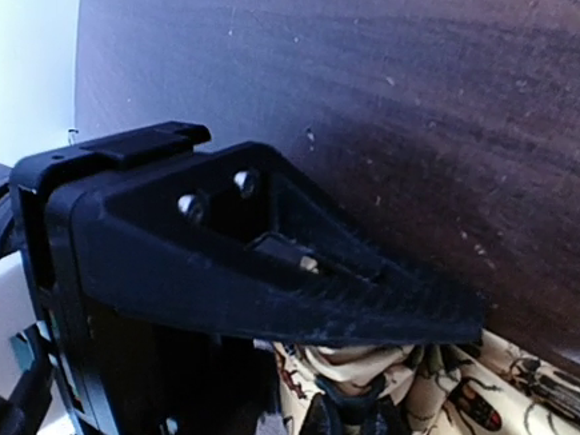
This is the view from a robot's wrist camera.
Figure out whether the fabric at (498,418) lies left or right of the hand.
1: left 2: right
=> 2: right
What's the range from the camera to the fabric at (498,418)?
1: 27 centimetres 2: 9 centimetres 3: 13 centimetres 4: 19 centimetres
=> 2: 9 centimetres
